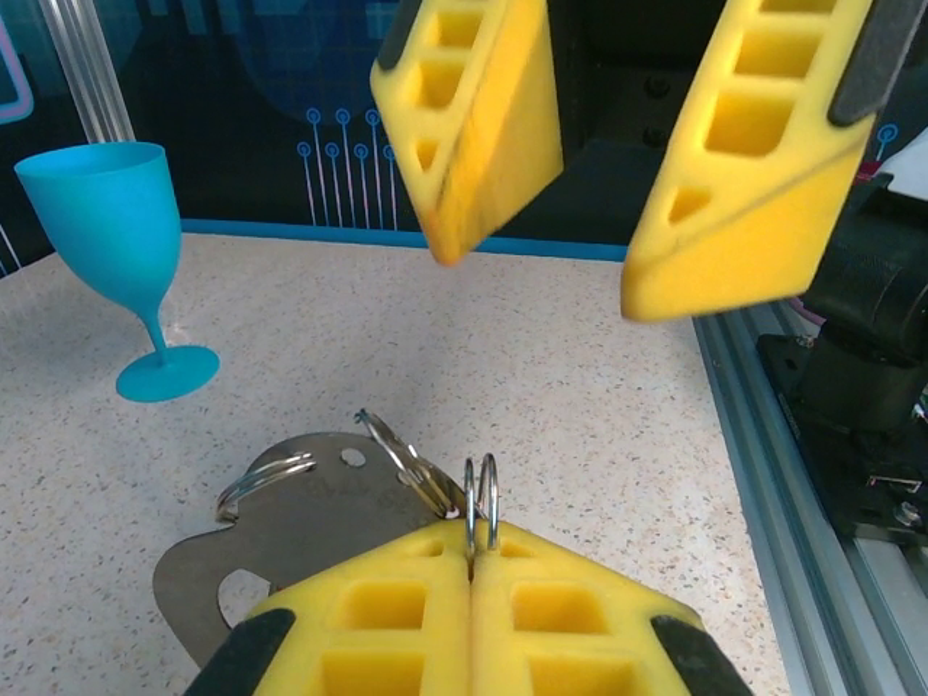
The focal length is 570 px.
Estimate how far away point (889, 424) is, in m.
0.342
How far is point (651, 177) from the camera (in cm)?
61.7
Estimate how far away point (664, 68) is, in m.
0.137
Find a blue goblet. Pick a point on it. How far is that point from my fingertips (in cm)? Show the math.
Where the fingertips would meet: at (471, 554), depth ≈ 9.3 cm
Blue goblet: at (102, 196), depth ≈ 32.4 cm
Ahead = object depth − fingertip depth = 32.4 − 9.3 = 23.1 cm
Right of the fingertips ≈ -21.1 cm
Down from the fingertips ≈ -12.2 cm
Straight-line distance = √(ahead² + right² + down²) = √(23.1² + (-21.1)² + (-12.2)²) = 33.6 cm
